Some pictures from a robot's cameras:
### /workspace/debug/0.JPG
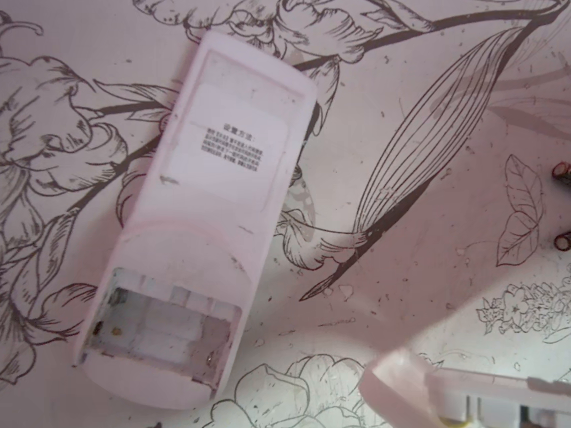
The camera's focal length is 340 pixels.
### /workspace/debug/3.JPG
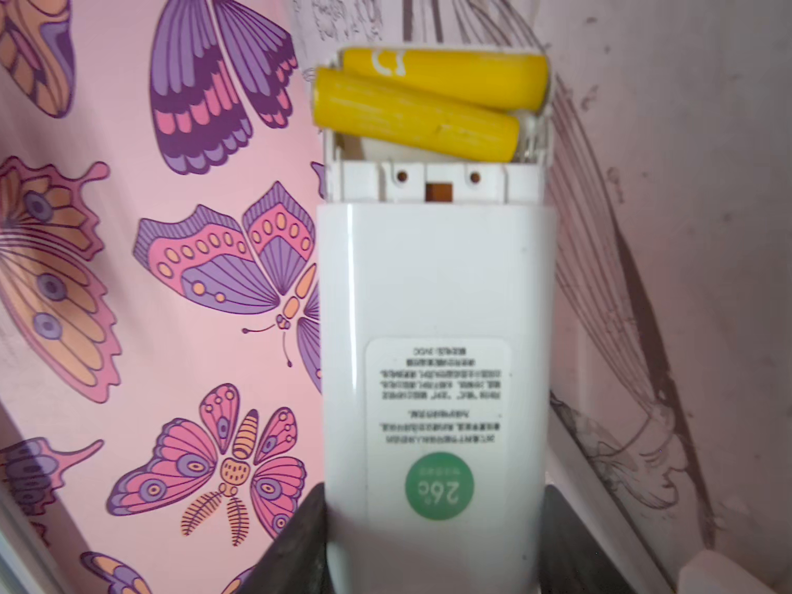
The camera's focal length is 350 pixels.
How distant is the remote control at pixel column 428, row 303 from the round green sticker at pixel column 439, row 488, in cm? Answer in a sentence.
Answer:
The round green sticker at pixel column 439, row 488 and the remote control at pixel column 428, row 303 sit about 3.9 centimeters from each other.
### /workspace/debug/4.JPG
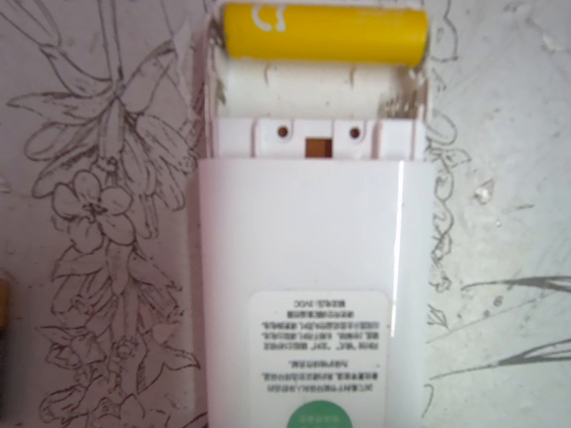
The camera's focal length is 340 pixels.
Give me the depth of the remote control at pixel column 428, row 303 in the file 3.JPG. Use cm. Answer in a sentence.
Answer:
The camera's distance to the remote control at pixel column 428, row 303 in the file 3.JPG comes out to 7.6 centimeters.
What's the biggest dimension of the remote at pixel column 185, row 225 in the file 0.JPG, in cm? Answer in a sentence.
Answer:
Taking its longest dimension, the remote at pixel column 185, row 225 in the file 0.JPG measures about 14.6 centimeters.
